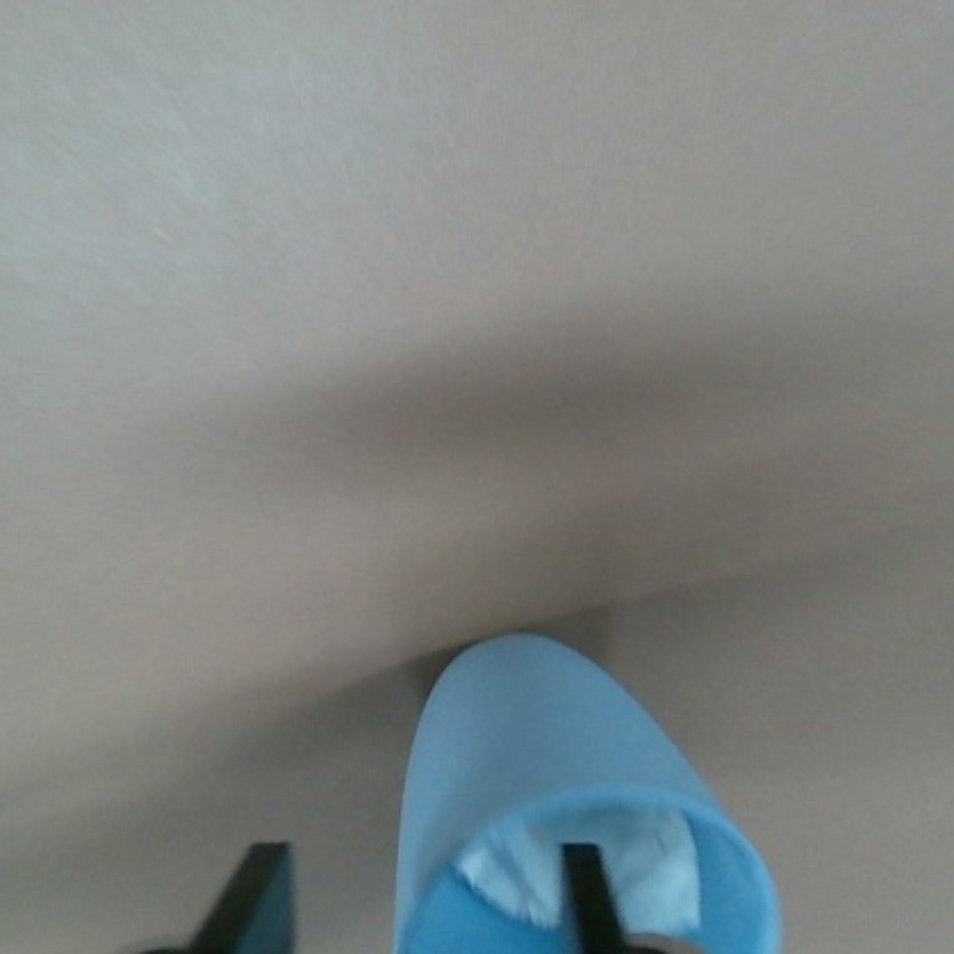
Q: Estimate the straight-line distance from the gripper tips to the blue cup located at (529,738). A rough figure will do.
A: I estimate 41 mm.
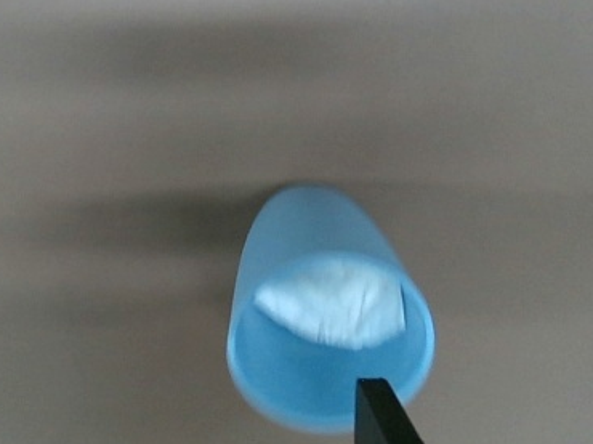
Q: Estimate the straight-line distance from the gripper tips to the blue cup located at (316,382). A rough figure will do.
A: I estimate 128 mm.
